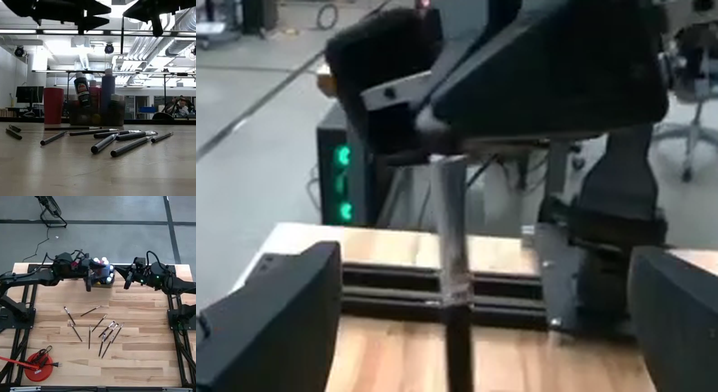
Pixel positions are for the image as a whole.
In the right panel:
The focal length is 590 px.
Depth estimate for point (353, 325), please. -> Approx. 60.2 centimetres.
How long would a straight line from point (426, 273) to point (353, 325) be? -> Approx. 10.5 centimetres.
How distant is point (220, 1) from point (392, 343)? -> Approx. 604.1 centimetres.
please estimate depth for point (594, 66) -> Approx. 17.5 centimetres.
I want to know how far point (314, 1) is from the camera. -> Approx. 603.0 centimetres.
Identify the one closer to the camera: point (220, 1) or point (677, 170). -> Point (677, 170).
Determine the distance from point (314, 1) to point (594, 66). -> Approx. 638.1 centimetres.
